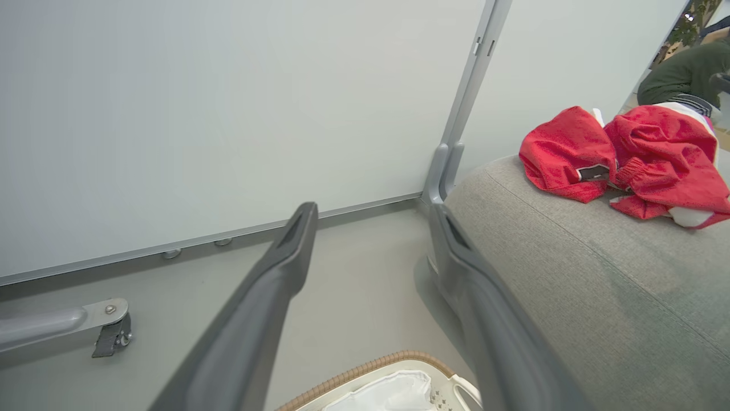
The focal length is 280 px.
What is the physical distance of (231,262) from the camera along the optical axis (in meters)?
0.618

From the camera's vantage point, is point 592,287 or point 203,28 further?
point 203,28

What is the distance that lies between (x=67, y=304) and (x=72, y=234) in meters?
0.161

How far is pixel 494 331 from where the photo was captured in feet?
0.198

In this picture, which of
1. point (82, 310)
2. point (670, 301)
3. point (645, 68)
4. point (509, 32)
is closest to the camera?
point (670, 301)

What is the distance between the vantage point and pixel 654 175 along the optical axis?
32.6 centimetres

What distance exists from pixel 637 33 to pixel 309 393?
140.2 centimetres

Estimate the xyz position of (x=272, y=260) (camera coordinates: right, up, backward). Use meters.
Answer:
(-0.027, -0.018, -0.078)

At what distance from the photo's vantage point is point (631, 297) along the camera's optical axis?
295 millimetres

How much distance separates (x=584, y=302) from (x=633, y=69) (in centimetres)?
121.3

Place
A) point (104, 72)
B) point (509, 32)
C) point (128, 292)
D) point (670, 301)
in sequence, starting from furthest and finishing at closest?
point (509, 32) → point (128, 292) → point (104, 72) → point (670, 301)

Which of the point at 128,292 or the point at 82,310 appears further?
the point at 128,292

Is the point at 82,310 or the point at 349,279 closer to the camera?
the point at 82,310

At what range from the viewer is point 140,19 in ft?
1.098

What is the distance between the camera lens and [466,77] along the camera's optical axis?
0.667 meters

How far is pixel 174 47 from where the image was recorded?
14.55 inches

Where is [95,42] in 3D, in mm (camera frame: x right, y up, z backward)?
(-341, 194, -324)

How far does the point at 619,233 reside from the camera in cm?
33.8

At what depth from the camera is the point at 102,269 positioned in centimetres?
54.9

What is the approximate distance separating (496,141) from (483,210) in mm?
525

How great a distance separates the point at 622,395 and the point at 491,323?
15.50 inches

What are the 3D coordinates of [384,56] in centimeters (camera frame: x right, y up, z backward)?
(3.6, 26.9, -53.1)

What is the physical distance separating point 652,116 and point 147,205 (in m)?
0.793
